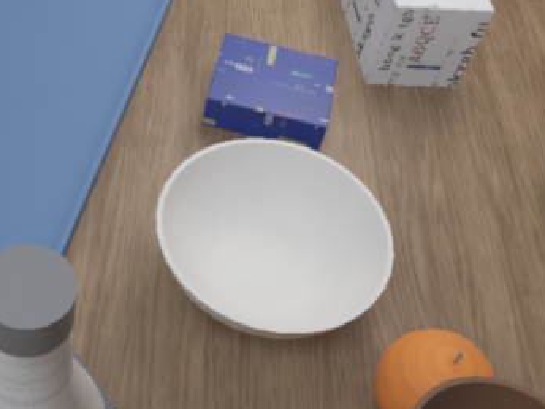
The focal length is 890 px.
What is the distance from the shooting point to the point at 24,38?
646mm

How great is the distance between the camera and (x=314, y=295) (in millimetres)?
558

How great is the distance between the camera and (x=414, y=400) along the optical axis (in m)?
0.480

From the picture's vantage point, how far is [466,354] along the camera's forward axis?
49.1 cm

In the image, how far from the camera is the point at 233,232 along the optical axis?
1.887 ft
